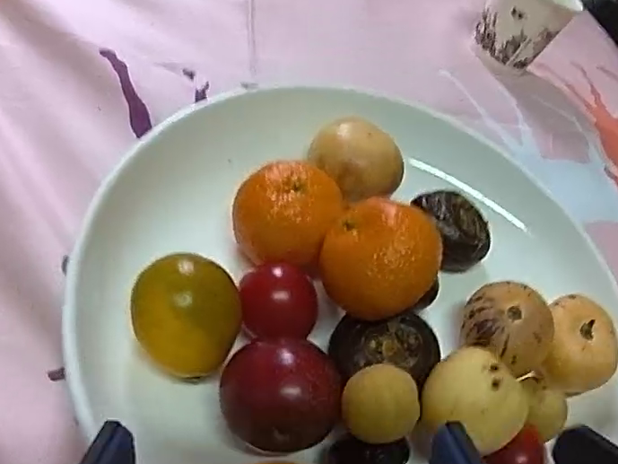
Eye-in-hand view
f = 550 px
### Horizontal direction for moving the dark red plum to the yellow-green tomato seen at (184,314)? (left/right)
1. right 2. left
2

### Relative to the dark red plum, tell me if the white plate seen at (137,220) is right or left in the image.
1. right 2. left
2

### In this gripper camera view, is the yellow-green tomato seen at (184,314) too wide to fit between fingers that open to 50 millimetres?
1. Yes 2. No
2

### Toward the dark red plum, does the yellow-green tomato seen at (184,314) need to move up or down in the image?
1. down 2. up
1

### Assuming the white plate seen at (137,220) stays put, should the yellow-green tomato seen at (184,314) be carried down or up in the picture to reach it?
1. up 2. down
1

